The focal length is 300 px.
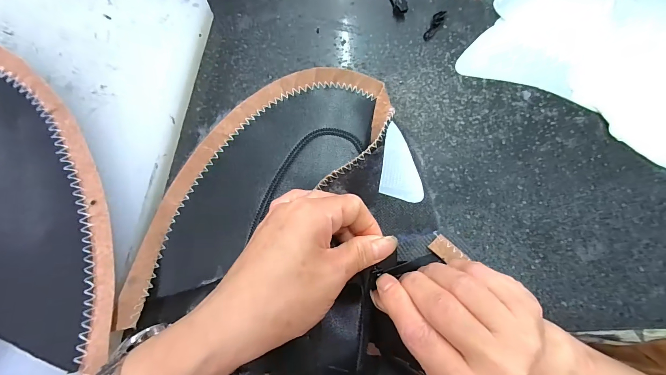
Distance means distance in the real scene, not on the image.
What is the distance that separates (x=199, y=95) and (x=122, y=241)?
0.12 metres

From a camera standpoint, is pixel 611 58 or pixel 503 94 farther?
pixel 611 58

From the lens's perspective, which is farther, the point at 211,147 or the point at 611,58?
the point at 611,58

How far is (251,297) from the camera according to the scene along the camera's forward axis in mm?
139

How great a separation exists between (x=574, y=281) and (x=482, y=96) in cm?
17.9

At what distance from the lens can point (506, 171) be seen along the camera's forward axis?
0.877 feet

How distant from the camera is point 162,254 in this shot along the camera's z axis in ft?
0.69

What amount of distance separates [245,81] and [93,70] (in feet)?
0.34

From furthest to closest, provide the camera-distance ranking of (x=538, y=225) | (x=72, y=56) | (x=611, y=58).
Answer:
1. (x=611, y=58)
2. (x=538, y=225)
3. (x=72, y=56)

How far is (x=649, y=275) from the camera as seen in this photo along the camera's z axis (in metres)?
0.26

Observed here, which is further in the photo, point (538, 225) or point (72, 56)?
point (538, 225)

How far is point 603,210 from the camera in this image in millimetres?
270

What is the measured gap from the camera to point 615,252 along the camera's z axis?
26.5 cm

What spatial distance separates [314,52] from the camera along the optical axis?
0.26 meters

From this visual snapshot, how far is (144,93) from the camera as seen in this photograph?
21.9 centimetres

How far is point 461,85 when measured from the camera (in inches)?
10.87

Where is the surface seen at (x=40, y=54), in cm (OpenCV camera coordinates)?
(-20.3, -9.2, 20.9)

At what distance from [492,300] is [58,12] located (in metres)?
0.34

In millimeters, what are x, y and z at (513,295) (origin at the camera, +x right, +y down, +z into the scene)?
(98, 59, 164)

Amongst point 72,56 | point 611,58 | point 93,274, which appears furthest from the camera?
point 611,58

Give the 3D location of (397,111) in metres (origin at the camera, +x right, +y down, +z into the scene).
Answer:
(0.057, -0.067, 0.265)

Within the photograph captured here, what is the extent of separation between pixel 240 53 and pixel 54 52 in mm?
126

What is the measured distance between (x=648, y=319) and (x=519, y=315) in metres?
0.20
